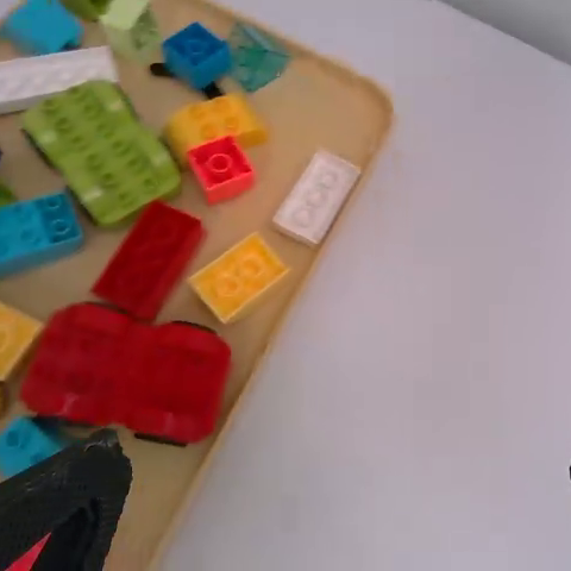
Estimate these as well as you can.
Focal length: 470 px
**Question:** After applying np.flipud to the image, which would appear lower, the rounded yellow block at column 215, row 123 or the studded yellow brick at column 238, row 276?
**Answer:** The rounded yellow block

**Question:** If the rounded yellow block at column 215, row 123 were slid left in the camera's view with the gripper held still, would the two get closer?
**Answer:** No

